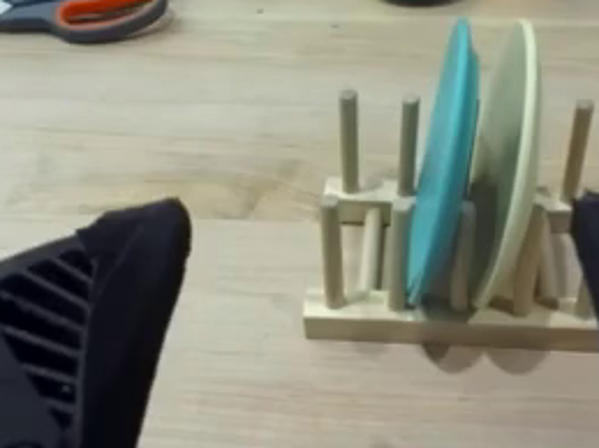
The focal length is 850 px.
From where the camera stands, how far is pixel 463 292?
0.33 meters

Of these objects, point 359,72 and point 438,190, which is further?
point 359,72

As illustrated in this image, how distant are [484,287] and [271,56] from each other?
0.25 metres

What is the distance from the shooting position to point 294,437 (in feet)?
1.07

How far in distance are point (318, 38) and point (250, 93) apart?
6.8cm

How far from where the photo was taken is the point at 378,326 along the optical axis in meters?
0.35

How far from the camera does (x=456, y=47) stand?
29.6cm

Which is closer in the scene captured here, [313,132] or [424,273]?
[424,273]

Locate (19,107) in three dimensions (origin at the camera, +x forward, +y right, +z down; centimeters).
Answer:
(48.9, -15.7, -6.7)

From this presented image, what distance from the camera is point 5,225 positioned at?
1.381 ft

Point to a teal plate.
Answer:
[440,165]

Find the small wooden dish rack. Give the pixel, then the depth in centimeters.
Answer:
(398,319), 34.2 centimeters

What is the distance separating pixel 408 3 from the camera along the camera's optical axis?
54.5 cm

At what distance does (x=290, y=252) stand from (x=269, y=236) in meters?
0.01

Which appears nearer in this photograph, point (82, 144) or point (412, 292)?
point (412, 292)

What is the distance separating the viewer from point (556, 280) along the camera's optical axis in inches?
14.09

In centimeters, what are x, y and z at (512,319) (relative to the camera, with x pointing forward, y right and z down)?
(33.7, 8.5, 3.8)

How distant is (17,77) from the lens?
1.677 ft

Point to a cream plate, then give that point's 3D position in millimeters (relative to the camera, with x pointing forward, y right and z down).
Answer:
(507, 165), at (290, 73, -21)

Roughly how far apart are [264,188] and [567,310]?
0.532ft
